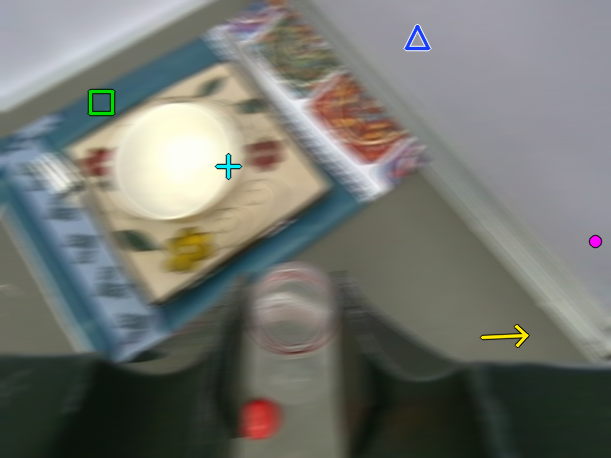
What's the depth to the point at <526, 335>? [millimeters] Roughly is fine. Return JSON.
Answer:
{"estimate_mm": 357}
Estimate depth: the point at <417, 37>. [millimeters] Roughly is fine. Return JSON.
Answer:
{"estimate_mm": 392}
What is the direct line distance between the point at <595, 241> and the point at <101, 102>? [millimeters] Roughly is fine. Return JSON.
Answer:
{"estimate_mm": 545}
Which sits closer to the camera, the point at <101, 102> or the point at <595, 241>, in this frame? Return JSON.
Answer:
{"estimate": "point at <595, 241>"}
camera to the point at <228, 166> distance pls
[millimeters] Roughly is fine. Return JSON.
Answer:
{"estimate_mm": 335}
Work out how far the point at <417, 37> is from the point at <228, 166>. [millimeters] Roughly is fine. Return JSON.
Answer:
{"estimate_mm": 244}
